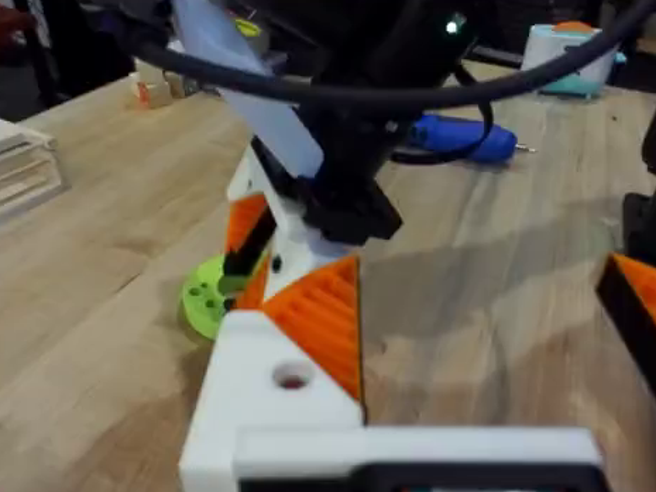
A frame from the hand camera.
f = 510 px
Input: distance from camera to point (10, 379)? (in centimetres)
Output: 34.4 centimetres
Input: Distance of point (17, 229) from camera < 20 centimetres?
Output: No
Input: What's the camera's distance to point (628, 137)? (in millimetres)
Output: 668 millimetres
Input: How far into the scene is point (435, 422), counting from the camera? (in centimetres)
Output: 32.1 centimetres
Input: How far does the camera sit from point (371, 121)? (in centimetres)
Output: 24.3 centimetres
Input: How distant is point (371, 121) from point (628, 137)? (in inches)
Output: 22.8 inches
